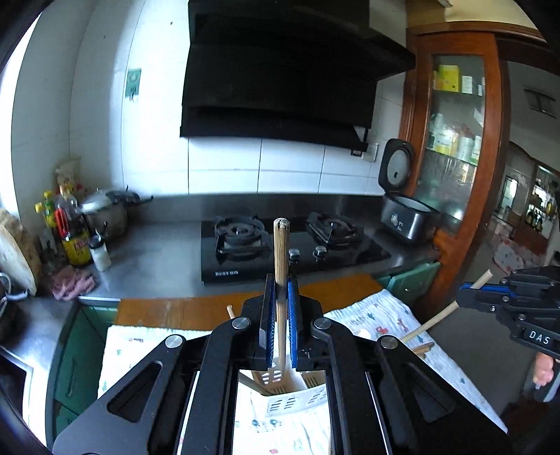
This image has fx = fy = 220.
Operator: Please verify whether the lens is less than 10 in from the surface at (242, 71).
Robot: no
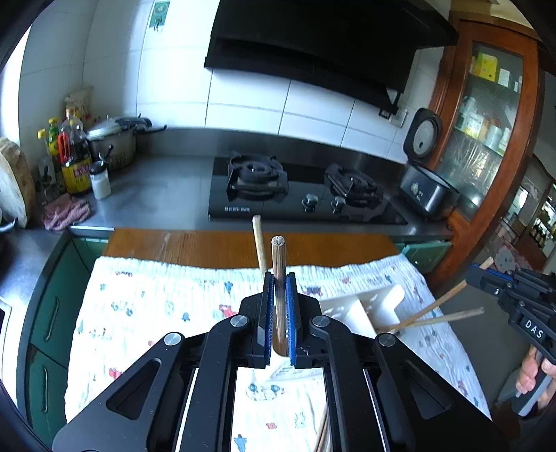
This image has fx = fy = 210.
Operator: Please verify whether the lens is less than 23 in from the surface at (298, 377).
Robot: yes
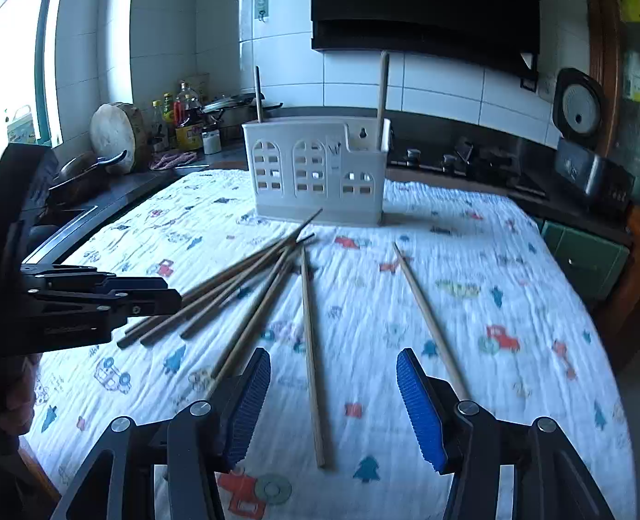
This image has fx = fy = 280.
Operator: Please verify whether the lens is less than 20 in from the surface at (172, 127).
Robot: no
